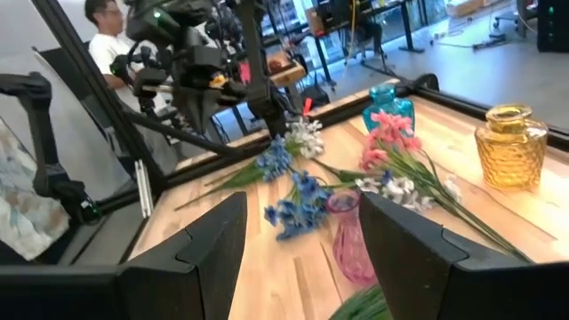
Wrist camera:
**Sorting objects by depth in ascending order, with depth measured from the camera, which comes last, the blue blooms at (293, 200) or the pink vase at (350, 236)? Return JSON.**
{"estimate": "the blue blooms"}

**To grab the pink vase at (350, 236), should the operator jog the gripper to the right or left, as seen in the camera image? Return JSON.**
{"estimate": "right"}

